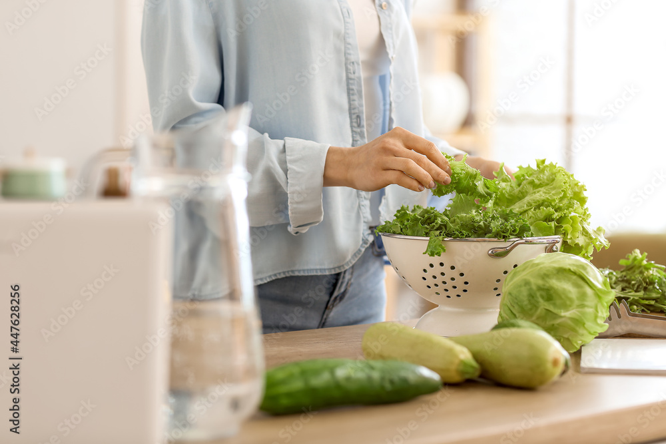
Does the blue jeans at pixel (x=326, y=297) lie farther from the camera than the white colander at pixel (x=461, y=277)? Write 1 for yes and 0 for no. 1
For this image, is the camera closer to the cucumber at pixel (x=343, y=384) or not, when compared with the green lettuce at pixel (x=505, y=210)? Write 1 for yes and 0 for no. 1
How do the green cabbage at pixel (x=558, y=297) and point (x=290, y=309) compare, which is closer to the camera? the green cabbage at pixel (x=558, y=297)
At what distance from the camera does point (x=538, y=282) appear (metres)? approx. 1.167 metres
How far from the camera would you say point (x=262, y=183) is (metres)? approx. 1.392 metres
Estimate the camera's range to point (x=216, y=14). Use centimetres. approx. 145.9 centimetres
